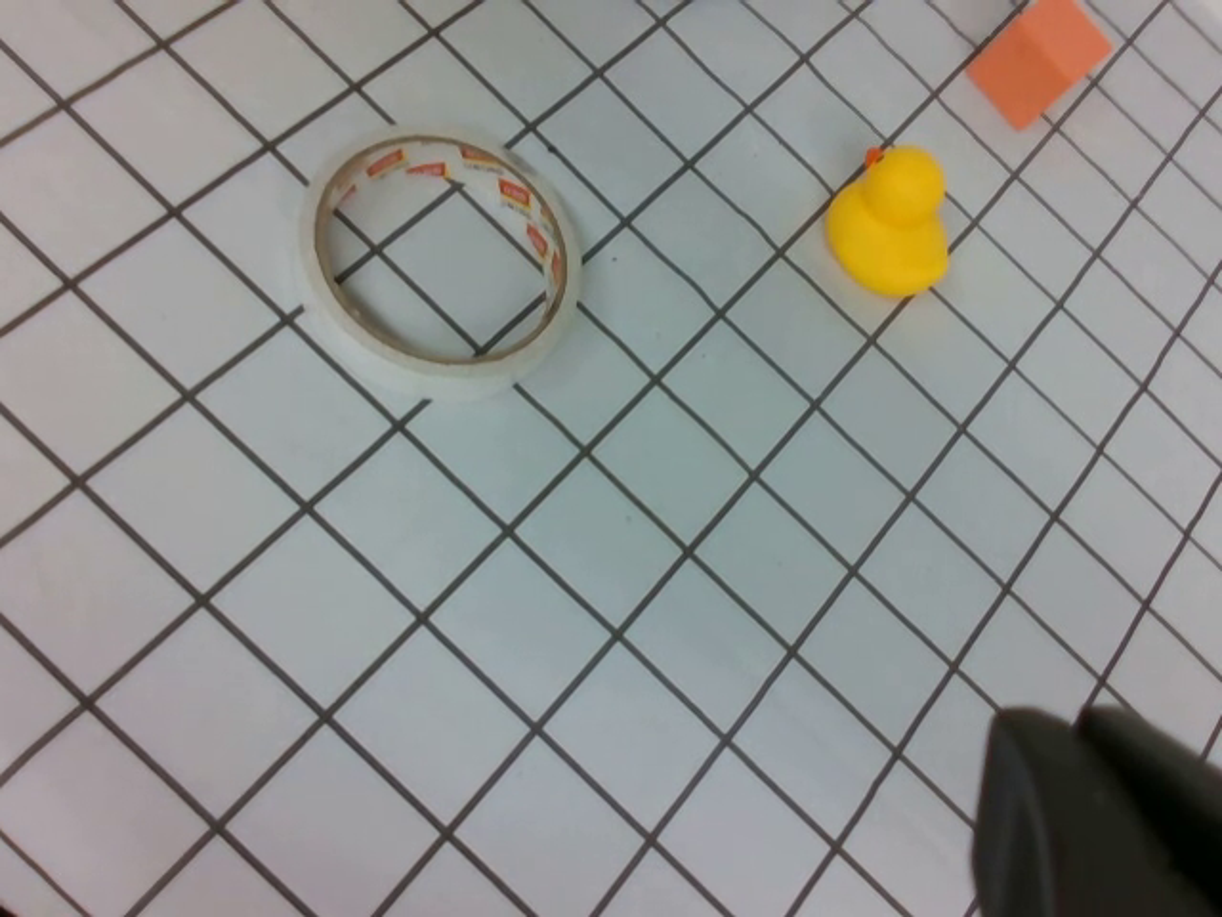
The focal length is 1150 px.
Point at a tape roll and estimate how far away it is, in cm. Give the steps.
Position in the image: (440, 256)
Endpoints: (294, 263), (579, 263)
Apparent size = 579 − 294 = 285 px
Physical size ≈ 9.2 cm
Depth = focal length × physical size ÷ apparent size = 1150 × 9.2 ÷ 285 = 37.1 cm
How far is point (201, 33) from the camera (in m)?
0.38
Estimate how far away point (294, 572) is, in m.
0.34
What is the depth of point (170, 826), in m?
0.31
